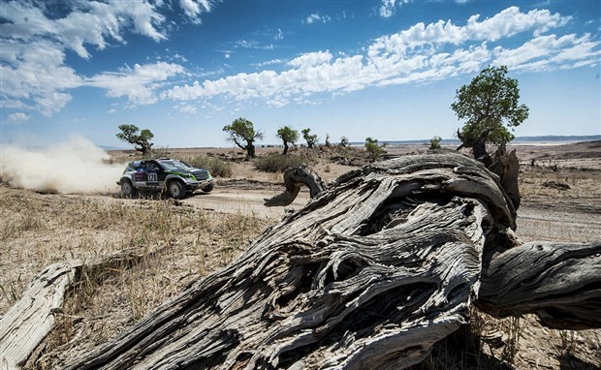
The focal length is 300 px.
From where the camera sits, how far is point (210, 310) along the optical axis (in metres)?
2.84

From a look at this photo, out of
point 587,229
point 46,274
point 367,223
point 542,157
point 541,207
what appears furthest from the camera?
point 542,157

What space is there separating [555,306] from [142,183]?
1618 cm

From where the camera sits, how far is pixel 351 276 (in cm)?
272

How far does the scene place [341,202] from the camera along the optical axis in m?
3.68

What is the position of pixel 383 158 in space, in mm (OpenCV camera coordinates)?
(1211, -389, 4453)

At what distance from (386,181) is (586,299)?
6.98 feet

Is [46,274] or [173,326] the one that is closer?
[173,326]

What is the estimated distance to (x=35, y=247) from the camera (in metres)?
6.71

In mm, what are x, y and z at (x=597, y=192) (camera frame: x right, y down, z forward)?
(12312, 301, 12633)

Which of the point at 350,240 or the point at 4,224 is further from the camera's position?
the point at 4,224

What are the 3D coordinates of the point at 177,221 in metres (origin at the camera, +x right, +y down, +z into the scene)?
(-3.37, 1.00, 8.38)

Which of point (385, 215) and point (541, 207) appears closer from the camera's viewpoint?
point (385, 215)

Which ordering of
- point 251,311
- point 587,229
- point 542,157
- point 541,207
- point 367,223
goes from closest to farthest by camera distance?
point 251,311 < point 367,223 < point 587,229 < point 541,207 < point 542,157

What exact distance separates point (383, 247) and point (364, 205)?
716 millimetres

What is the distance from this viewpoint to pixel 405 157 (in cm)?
414

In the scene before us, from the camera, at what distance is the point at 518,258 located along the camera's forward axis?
3.23m

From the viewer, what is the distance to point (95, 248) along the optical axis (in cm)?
627

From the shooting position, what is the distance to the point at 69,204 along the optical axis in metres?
11.6

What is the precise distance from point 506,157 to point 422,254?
271 cm

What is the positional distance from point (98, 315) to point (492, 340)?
4.97m

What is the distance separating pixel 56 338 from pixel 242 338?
280cm

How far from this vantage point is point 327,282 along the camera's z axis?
274 cm
